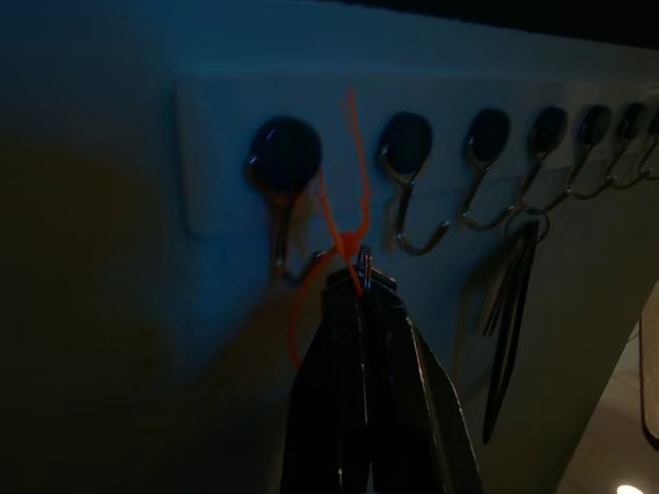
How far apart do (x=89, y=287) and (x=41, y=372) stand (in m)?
0.021

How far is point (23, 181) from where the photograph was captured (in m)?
0.068

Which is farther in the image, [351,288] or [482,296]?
[482,296]

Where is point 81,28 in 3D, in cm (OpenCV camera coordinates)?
(-3.8, -3.4, 6.3)

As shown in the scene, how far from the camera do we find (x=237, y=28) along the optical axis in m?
0.075

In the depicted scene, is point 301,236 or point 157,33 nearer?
point 157,33

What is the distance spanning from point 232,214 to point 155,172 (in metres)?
0.018

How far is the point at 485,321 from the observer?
19.3 cm

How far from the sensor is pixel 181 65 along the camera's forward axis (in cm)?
7.2

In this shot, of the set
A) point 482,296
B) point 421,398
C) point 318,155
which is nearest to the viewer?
point 421,398

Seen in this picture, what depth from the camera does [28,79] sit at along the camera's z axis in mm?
63

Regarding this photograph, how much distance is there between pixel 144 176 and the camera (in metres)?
0.077

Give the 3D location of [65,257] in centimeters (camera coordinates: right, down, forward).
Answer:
(-4.8, 0.2, 7.6)

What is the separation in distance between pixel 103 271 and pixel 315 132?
0.052 meters

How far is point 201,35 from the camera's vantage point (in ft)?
0.237

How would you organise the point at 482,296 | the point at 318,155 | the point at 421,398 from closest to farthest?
the point at 421,398 → the point at 318,155 → the point at 482,296

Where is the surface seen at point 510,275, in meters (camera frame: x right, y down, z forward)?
(0.082, 0.012, 0.183)

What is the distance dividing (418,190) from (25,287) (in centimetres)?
9.8

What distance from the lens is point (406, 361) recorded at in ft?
0.241

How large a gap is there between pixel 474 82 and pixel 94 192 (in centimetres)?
10.0

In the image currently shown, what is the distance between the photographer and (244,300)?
10.1 cm
